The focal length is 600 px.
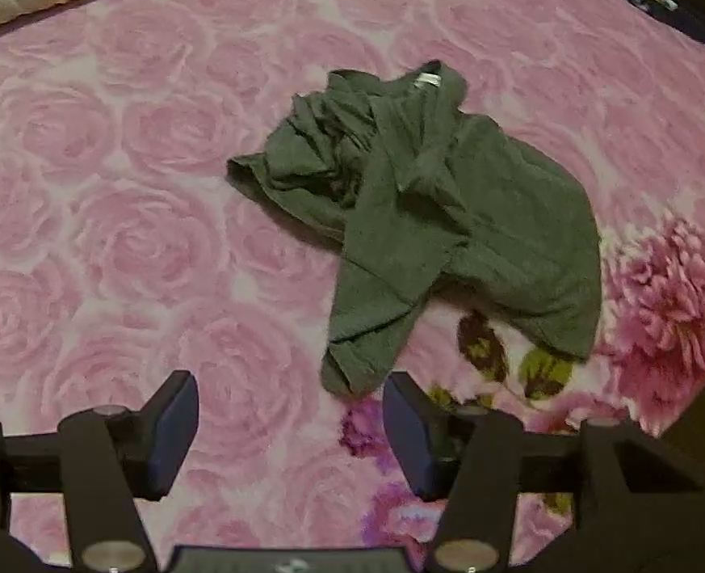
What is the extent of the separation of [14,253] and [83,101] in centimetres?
18.0

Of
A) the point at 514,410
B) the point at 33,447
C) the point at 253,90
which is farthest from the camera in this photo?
the point at 253,90

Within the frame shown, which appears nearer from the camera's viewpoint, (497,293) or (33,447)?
(33,447)

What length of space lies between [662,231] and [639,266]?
6.5 centimetres

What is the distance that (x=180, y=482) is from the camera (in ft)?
1.35

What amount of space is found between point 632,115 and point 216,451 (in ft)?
2.00

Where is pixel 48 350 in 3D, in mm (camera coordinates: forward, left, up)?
(434, 239, -53)

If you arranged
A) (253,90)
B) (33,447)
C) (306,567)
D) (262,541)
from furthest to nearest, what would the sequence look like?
(253,90) → (262,541) → (33,447) → (306,567)

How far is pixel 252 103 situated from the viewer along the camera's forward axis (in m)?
0.57

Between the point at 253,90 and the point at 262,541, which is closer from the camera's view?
the point at 262,541

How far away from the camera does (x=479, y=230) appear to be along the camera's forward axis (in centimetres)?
49.0

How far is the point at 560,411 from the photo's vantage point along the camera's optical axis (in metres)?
0.49

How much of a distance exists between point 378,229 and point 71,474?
418 mm

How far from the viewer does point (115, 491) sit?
0.247 ft

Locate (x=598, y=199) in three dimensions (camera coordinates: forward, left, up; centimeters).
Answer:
(60.1, -26.4, 8.9)

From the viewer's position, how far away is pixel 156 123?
54.6cm

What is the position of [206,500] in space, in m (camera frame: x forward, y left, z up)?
(0.411, 0.104, -0.157)

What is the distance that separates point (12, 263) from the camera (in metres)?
0.46

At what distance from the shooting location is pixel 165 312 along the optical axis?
0.47 m

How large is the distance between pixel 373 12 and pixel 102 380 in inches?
20.21

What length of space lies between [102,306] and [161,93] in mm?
237

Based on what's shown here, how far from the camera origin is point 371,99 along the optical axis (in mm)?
504

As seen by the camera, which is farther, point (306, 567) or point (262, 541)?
point (262, 541)
